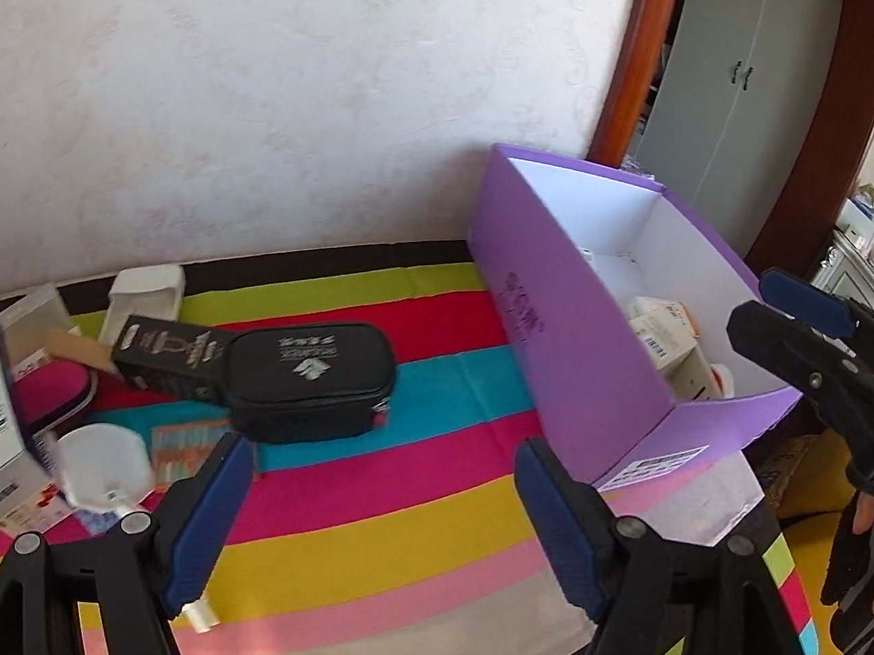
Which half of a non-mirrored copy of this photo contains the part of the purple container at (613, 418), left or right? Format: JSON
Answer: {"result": "right"}
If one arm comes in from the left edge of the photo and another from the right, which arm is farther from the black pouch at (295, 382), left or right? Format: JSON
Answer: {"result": "right"}
